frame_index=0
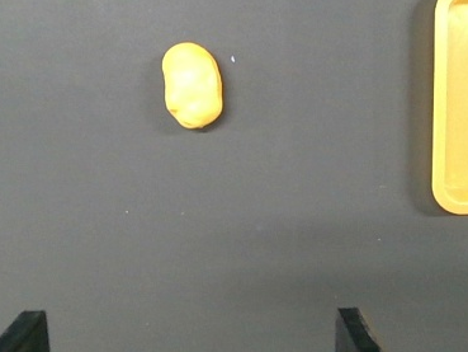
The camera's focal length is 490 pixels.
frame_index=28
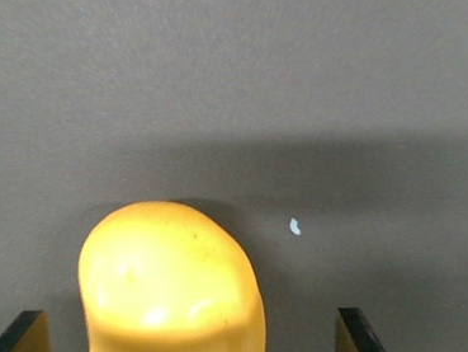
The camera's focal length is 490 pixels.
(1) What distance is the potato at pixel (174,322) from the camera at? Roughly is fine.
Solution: 6 inches.
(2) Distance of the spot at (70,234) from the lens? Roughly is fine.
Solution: 8 inches.
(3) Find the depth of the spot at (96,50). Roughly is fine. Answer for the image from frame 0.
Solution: 22 inches.
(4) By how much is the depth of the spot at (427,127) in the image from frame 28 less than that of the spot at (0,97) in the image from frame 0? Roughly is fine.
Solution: 15 inches.
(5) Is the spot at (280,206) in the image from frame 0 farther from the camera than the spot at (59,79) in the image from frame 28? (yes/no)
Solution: Yes.
